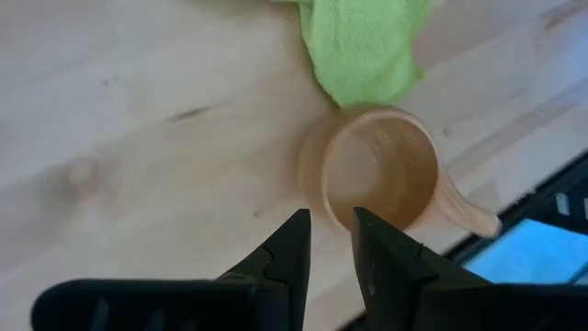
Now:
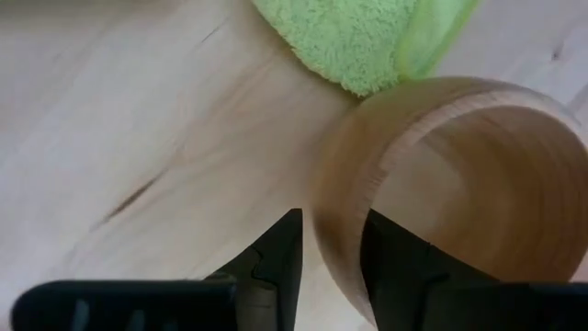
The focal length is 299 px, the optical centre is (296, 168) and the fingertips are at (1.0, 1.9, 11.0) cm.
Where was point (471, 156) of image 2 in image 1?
[386, 152]
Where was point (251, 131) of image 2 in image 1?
[272, 104]
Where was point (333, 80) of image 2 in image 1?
[328, 93]
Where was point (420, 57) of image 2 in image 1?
[377, 98]
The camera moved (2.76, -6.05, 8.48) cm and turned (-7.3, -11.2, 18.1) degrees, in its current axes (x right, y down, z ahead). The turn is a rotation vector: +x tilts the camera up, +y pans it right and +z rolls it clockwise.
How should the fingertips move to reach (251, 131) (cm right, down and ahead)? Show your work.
Same point in image 1: (272, 104)
Lens distortion: small
Corrected for the turn = (272, 104) rotated by (7.3, 11.2, -18.1) degrees = (304, 65)
Parallax in y = 65 − 131 = -66 px
Pixels from centre = 65 − 168 = -103 px
Depth = (focal length × move down − pixels from centre × move ahead) ÷ parallax = (299 × (-6.05) − (-103) × 8.48) ÷ (-66) = (-1808.95 − (-873.44)) ÷ (-66) = -935.51 ÷ (-66) = 14.2 cm
Right of the camera = (x − centre x) × depth ÷ focal length = (251 − 296) × 14.2 ÷ 299 = -2.1 cm
Down from the camera = (y − centre y) × depth ÷ focal length = (131 − 168) × 14.2 ÷ 299 = -1.8 cm
From the fingertips = (right, down, depth) − fingertips = (-2.1, -1.8, 14.2) − (1.0, 1.9, 11.0) = (-3.1, -3.7, 3.2) cm
Would the fingertips close on that exact spot? no
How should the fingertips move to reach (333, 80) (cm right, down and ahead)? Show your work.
Same point in image 1: (328, 93)
Lens distortion: small
Corrected for the turn = (328, 93) rotated by (7.3, 11.2, -18.1) degrees = (357, 32)
Parallax in y = 32 − 80 = -48 px
Pixels from centre = 32 − 168 = -136 px
Depth = (focal length × move down − pixels from centre × move ahead) ÷ parallax = (299 × (-6.05) − (-136) × 8.48) ÷ (-48) = (-1808.95 − (-1153.28)) ÷ (-48) = -655.67 ÷ (-48) = 13.7 cm
Right of the camera = (x − centre x) × depth ÷ focal length = (333 − 296) × 13.7 ÷ 299 = 1.7 cm
Down from the camera = (y − centre y) × depth ÷ focal length = (80 − 168) × 13.7 ÷ 299 = -4.0 cm
From the fingertips = (right, down, depth) − fingertips = (1.7, -4.0, 13.7) − (1.0, 1.9, 11.0) = (0.7, -5.9, 2.7) cm
Would the fingertips close on that exact spot? no
